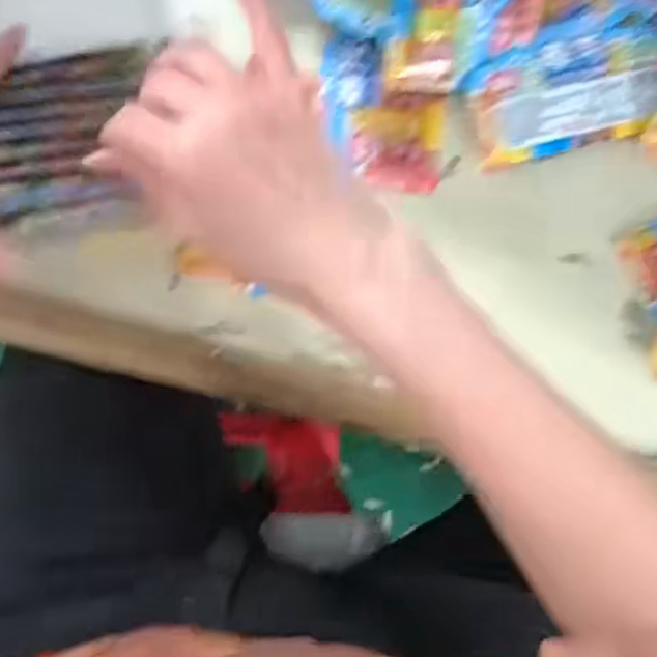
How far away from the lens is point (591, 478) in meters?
0.304

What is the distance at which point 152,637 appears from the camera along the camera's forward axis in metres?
0.327

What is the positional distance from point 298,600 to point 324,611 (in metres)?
0.017

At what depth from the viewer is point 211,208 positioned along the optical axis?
0.277 metres

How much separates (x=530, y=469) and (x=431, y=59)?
26.3cm

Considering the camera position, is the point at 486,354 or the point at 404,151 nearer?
the point at 486,354

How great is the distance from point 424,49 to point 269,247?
22.8cm

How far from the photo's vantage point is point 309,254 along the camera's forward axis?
28.5 centimetres

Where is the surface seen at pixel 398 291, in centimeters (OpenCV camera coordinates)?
(2.7, -1.5, 29.4)

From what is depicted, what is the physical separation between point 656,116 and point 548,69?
75 millimetres

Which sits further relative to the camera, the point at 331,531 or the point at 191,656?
the point at 331,531

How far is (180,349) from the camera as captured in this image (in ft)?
1.399

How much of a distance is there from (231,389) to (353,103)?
0.197m

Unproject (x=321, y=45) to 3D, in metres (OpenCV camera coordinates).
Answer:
(-0.005, -0.180, 0.461)

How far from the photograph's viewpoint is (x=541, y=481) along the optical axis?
309mm

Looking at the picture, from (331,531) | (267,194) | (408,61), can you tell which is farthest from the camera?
(331,531)

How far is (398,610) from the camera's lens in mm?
475

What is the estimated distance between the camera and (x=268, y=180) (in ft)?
0.907

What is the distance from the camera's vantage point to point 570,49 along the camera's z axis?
475 millimetres

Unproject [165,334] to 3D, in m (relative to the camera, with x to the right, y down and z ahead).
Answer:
(-0.096, 0.003, 0.426)

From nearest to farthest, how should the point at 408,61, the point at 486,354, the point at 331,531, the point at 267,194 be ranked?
the point at 267,194
the point at 486,354
the point at 408,61
the point at 331,531

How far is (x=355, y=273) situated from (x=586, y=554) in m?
0.145
